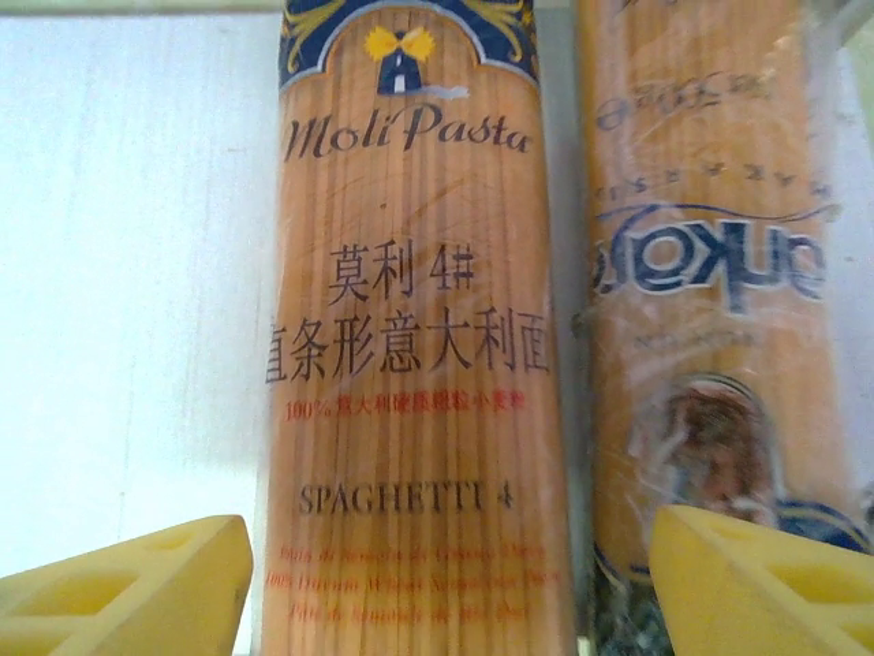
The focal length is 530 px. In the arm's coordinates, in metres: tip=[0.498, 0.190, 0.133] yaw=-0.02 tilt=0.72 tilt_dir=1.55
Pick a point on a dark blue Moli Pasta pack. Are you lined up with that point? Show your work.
Dark blue Moli Pasta pack: pixel (410, 342)
Where the gripper would land if lowered straight down: (450, 528)
Error right in the image ~ -0.008 m
Error up in the image ~ 0.041 m
Image right, in the arm's axes = (cos(yaw), sin(yaw)) = (cos(-0.02), sin(-0.02)) = (1.000, -0.020)
Image up, in the arm's axes = (-sin(yaw), cos(yaw)) = (0.020, 1.000)
Move = error right * image right + error up * image up = -0.008 * (1.000, -0.020) + 0.041 * (0.020, 1.000) = (-0.007, 0.041) m
New position = tip + move = (0.498, 0.190) + (-0.007, 0.041) = (0.491, 0.231) m
Distance to move = sqrt((-0.007)**2 + 0.041**2) = 0.042 m
Lined up (within 0.02 m)? 0.042 >= 0.02, so no
